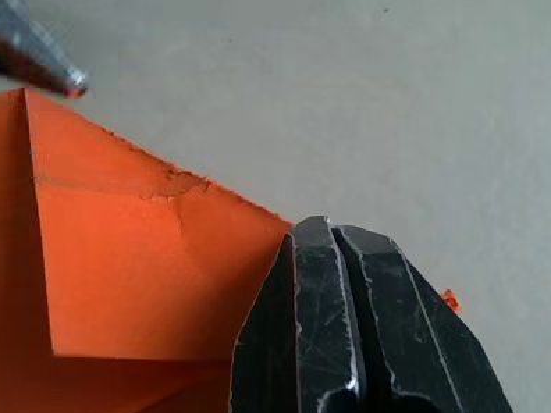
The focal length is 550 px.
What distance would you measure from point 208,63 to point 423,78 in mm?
53

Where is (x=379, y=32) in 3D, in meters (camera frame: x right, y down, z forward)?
(0.027, -0.046, 0.139)

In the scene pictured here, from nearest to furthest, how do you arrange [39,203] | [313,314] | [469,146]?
1. [313,314]
2. [39,203]
3. [469,146]

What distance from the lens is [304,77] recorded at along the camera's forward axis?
0.429 feet

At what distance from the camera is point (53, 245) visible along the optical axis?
9.3cm

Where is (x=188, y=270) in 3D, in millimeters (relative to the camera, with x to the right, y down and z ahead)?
(-15, 11, 99)

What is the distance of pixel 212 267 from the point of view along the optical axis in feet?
0.329

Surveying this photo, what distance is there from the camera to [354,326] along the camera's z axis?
0.218 feet

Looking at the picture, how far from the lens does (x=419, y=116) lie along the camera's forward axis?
12.5cm

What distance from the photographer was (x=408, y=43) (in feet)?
0.451

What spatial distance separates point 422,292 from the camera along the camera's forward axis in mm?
71

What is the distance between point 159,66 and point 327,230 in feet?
0.210

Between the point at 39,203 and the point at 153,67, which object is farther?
the point at 153,67

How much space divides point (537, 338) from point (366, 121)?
2.26 inches

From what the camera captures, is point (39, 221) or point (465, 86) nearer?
point (39, 221)

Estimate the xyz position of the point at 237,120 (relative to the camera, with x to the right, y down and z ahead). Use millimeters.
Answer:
(-8, -19, 122)

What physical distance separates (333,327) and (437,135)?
0.235 feet

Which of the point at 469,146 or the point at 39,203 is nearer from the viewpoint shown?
the point at 39,203

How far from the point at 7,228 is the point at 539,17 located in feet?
0.461

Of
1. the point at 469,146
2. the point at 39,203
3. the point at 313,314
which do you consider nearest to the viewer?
the point at 313,314

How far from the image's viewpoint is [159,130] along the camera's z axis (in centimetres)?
11.8

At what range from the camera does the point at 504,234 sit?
109mm
